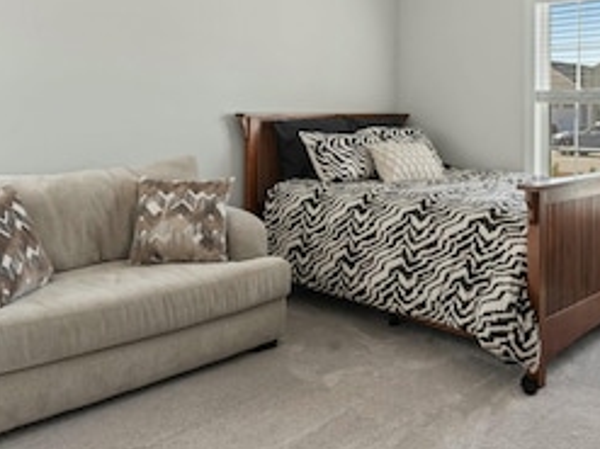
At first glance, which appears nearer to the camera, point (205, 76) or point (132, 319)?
point (132, 319)

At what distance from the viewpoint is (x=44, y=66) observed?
350 centimetres

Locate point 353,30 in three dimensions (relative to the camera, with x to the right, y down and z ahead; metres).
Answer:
(0.41, -1.48, 4.88)

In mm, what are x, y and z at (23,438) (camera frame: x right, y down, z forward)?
(-961, 729, 2633)

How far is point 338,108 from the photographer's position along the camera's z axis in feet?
16.1

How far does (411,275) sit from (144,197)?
1.35 meters

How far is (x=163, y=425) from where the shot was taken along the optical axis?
266 cm

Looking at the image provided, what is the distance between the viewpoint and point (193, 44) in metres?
4.05

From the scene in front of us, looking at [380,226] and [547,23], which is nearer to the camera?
[380,226]

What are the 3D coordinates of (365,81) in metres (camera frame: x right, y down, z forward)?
(0.52, -1.12, 5.03)

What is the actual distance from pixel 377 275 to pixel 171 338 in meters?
1.09

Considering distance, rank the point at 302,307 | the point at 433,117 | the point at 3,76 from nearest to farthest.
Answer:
the point at 3,76, the point at 302,307, the point at 433,117

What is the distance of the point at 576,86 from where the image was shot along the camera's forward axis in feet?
13.7

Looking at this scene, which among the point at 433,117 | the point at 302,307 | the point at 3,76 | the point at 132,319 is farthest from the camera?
the point at 433,117

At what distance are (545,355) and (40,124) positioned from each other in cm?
268

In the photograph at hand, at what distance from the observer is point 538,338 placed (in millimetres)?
2768

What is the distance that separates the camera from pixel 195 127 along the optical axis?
4150 millimetres

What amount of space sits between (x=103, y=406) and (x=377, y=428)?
109cm

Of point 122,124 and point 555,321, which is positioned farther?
point 122,124

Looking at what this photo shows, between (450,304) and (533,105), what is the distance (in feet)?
6.37

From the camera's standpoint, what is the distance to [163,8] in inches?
153

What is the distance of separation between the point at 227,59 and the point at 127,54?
672mm

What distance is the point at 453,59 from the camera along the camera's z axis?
4791 mm
